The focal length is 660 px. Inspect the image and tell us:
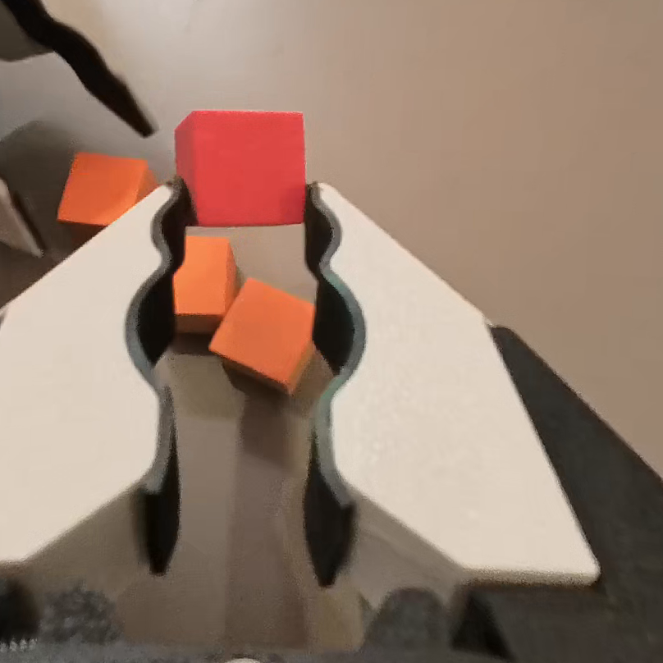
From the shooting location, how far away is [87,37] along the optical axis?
0.604 ft

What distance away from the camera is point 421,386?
0.087 metres

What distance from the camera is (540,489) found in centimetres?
7.7

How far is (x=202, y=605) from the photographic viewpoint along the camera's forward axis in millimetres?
203

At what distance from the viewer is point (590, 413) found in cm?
8.6

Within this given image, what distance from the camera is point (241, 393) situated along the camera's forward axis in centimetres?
21.7

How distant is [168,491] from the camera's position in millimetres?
75
